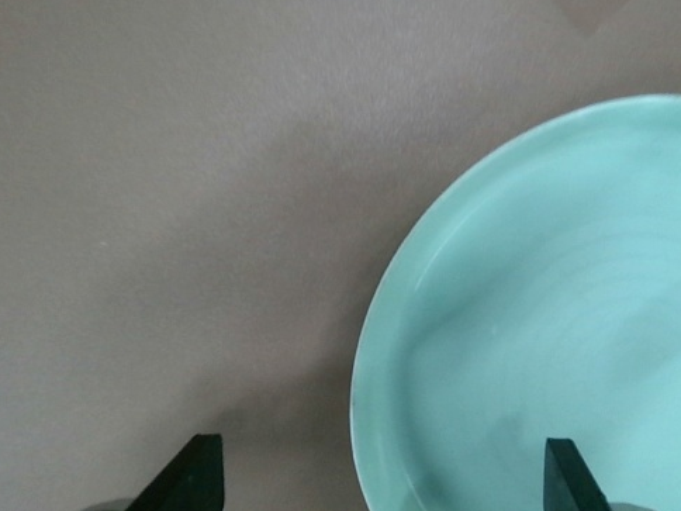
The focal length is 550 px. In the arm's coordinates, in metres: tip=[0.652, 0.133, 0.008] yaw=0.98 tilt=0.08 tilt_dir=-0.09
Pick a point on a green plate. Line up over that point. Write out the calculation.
Green plate: pixel (635, 286)
Going straight down, the gripper lands at: (385, 434)
Offset right in the picture ≈ 0.081 m
Offset up in the picture ≈ 0.044 m
Picture right, in the arm's axes = (cos(yaw), sin(yaw)) = (cos(0.98), sin(0.98)) = (0.557, 0.830)
Picture up, in the arm's axes = (-sin(yaw), cos(yaw)) = (-0.830, 0.557)
Move = offset right * picture right + offset up * picture up = 0.081 * (0.557, 0.830) + 0.044 * (-0.830, 0.557) = (0.009, 0.092) m
Target = tip + move = (0.652, 0.133) + (0.009, 0.092) = (0.661, 0.225) m
Distance to move = sqrt(0.009^2 + 0.092^2) = 0.092 m
Lined up before the move (within 0.02 m)? 0.092 >= 0.02, so no
